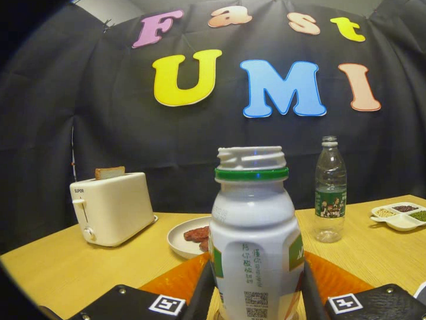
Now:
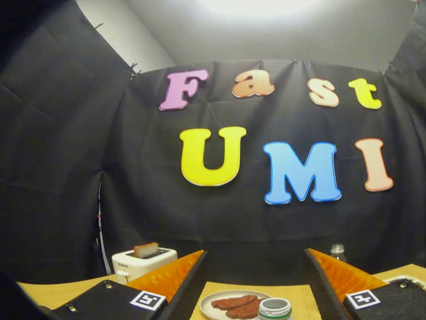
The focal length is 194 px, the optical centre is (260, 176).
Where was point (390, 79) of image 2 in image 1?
[374, 22]
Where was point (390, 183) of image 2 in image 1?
[377, 105]
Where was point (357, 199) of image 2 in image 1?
[343, 117]
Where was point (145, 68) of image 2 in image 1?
[119, 21]
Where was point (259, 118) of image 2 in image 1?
[236, 42]
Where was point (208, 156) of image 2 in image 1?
[182, 77]
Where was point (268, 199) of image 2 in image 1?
[247, 113]
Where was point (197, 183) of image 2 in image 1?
[170, 104]
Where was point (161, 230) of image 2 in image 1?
[133, 159]
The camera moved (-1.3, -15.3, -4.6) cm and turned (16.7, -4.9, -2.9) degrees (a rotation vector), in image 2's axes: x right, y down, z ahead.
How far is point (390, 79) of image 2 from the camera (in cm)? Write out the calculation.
Match in image 1: (374, 22)
Lens distortion: too large to triangulate
Depth ≈ 96.5 cm
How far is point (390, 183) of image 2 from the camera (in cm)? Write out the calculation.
Match in image 1: (377, 105)
Lens distortion: too large to triangulate
Depth ≈ 77.1 cm
